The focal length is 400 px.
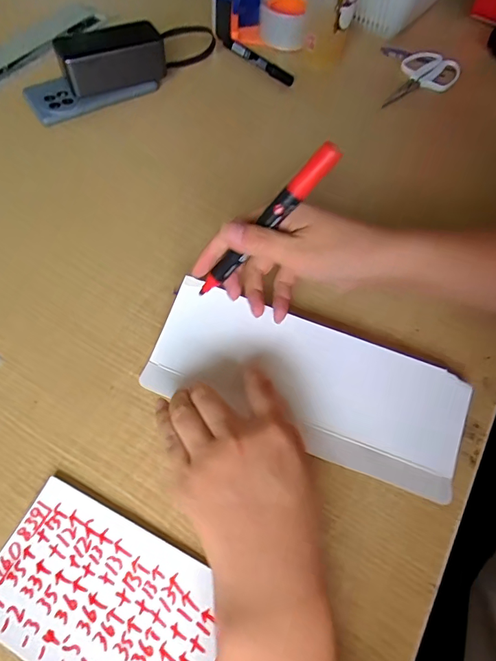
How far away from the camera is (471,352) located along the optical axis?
1.350ft

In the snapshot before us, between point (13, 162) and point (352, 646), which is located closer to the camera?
point (352, 646)

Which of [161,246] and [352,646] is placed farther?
[161,246]

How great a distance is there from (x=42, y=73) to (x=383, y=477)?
2.137 feet

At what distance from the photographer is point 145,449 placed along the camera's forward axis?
34.6cm

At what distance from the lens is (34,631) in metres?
0.288

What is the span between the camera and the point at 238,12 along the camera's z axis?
2.052 feet

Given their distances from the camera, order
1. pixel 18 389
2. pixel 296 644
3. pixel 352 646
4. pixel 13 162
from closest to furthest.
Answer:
1. pixel 296 644
2. pixel 352 646
3. pixel 18 389
4. pixel 13 162

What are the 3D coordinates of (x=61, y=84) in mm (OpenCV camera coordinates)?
(-245, -323, 531)

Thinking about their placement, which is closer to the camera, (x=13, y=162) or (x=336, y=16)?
(x=13, y=162)

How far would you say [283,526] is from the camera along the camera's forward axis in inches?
9.93

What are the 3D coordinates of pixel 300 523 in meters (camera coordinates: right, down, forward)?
(0.033, 0.122, 0.255)

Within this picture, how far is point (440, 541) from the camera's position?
1.074 ft

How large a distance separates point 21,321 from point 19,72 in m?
0.407

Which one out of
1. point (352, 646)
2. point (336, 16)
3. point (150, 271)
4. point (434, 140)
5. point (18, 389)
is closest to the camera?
point (352, 646)

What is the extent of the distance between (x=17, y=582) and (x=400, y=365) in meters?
0.358

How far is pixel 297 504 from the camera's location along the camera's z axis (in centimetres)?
25.9

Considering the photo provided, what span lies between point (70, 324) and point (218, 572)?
26.4 cm

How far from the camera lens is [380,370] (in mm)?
379

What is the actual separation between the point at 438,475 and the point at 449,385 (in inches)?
3.17

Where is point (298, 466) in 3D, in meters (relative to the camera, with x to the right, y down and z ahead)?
(0.034, 0.092, 0.271)

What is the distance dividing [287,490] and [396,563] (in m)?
0.134

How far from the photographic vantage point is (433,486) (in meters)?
0.341
